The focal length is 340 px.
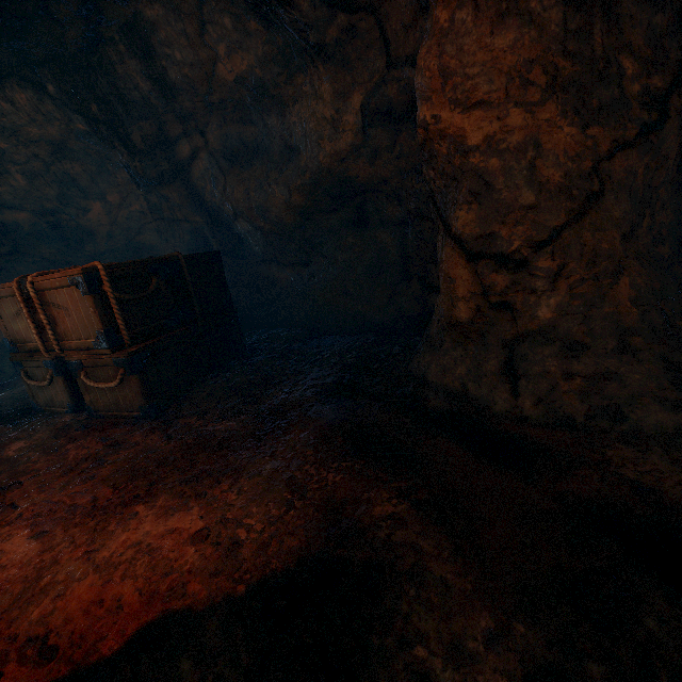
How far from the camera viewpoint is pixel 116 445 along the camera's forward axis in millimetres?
3328

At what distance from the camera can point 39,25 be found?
190 inches

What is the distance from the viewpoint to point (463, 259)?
2.74 meters

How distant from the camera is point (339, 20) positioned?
392 centimetres

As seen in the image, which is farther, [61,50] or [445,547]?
[61,50]

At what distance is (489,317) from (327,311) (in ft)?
12.2

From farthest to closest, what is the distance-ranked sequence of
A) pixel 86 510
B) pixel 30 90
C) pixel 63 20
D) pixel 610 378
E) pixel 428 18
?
pixel 30 90 → pixel 63 20 → pixel 428 18 → pixel 86 510 → pixel 610 378

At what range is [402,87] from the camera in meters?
4.11

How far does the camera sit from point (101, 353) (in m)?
3.65

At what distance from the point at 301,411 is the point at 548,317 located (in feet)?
7.39

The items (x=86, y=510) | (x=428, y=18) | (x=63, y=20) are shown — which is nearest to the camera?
(x=86, y=510)

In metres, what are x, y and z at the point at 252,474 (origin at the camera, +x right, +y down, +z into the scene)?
(-0.66, 0.99, 2.53)

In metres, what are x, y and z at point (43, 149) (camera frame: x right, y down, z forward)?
(-5.87, -3.77, 6.72)

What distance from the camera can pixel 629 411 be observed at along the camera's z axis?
225 centimetres

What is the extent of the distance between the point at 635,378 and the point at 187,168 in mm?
8026

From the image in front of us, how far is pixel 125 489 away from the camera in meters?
2.63

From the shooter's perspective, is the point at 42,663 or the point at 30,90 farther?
the point at 30,90

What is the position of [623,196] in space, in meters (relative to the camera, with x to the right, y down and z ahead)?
(2.15, -1.10, 2.59)

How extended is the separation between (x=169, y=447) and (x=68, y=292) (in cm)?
201

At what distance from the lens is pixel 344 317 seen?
5906mm

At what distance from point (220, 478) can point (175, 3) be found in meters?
6.36

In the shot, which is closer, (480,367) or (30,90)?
(480,367)

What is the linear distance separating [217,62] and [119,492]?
20.1 feet
